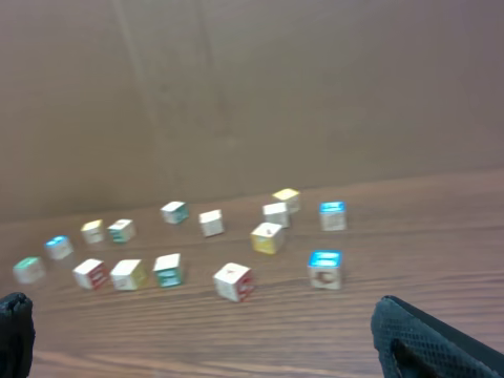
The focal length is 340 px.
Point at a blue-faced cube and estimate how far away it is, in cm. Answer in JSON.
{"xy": [332, 209], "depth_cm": 47.2}
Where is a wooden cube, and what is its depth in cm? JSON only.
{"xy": [233, 284], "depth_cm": 38.1}
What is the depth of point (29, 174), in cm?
83.2
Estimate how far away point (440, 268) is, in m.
0.364
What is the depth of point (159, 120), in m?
0.650
